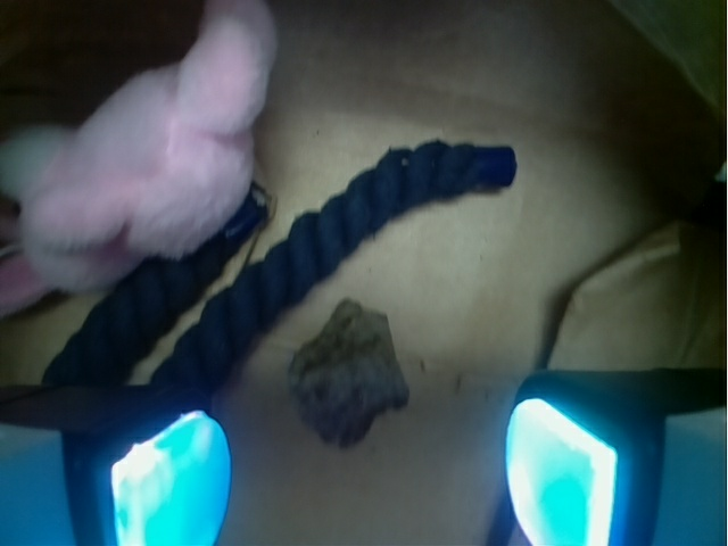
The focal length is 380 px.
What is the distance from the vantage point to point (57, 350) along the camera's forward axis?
0.108 meters

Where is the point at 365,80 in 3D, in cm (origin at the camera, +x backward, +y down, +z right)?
(-10.6, -5.7, 0.5)

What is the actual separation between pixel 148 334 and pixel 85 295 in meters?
0.027

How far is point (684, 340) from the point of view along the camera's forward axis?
0.118m

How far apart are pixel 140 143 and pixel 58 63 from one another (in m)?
0.070

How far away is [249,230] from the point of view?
0.339ft

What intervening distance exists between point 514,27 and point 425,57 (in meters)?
0.024

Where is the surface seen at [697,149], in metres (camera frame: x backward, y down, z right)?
(-0.105, -0.040, 0.109)

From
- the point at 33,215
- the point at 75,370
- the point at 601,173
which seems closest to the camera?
the point at 33,215

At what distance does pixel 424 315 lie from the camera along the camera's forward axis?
119mm

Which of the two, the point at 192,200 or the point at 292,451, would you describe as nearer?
the point at 192,200

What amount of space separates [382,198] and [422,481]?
0.092 meters

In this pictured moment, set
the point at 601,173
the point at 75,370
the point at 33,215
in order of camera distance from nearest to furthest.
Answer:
1. the point at 33,215
2. the point at 75,370
3. the point at 601,173

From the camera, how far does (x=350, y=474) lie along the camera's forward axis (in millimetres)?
120

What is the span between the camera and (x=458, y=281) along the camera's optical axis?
0.119 meters

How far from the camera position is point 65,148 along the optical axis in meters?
0.071

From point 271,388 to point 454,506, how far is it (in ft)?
0.242

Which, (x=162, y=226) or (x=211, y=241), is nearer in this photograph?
(x=162, y=226)

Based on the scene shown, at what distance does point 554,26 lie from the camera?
9.0 centimetres

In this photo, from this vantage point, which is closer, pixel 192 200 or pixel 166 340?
pixel 192 200

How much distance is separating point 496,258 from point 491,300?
14 millimetres

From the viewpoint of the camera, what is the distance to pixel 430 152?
10.3 centimetres

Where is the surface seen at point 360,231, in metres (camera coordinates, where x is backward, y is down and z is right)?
(-0.102, -0.013, 0.004)
